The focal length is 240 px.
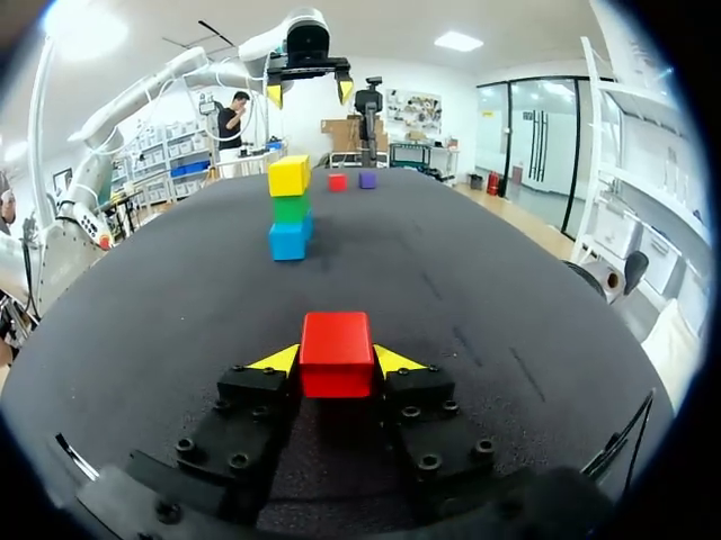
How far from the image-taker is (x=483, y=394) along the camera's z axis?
0.314 feet

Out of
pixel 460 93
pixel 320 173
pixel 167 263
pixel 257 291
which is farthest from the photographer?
pixel 460 93

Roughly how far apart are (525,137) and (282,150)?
4.079 m

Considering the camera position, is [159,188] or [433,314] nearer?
[433,314]

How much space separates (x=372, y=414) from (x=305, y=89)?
4707 mm

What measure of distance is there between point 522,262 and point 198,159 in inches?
199.59

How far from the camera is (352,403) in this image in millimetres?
102

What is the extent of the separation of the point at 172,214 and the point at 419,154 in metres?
4.475

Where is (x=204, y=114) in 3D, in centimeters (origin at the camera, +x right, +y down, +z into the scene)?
(-247.1, -260.5, 303.8)

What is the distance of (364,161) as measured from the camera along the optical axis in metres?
2.582

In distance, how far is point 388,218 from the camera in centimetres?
32.0

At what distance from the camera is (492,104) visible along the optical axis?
3.250m

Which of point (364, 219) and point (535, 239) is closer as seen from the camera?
point (364, 219)

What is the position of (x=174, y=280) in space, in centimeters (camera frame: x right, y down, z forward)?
(-16.9, 1.8, 19.1)

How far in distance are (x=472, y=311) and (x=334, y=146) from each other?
428.5 cm

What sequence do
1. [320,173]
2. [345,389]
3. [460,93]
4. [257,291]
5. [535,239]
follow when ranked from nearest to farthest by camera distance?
1. [345,389]
2. [257,291]
3. [320,173]
4. [535,239]
5. [460,93]

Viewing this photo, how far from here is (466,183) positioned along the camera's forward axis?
14.719ft

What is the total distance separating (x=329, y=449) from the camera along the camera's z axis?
0.262 feet

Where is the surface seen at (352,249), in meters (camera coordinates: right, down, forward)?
(0.007, -0.013, 0.241)

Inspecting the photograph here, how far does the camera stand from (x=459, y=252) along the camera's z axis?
9.21 inches

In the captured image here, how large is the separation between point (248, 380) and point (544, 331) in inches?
7.49

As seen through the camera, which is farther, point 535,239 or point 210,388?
point 535,239

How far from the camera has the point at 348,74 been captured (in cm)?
28.6
